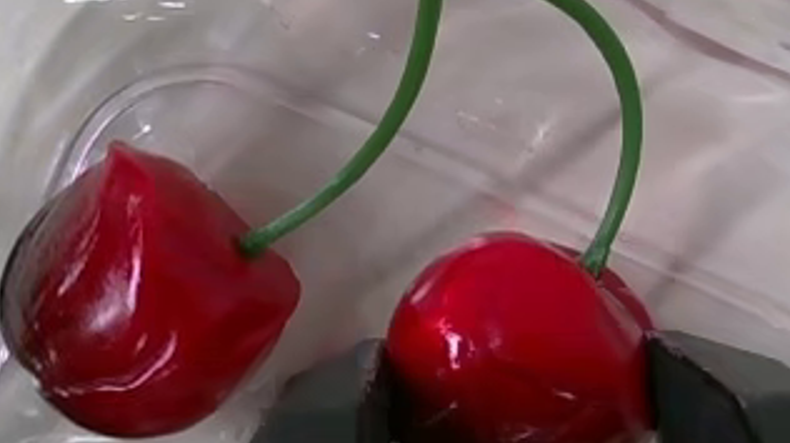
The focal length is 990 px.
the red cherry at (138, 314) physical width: 1.1 in
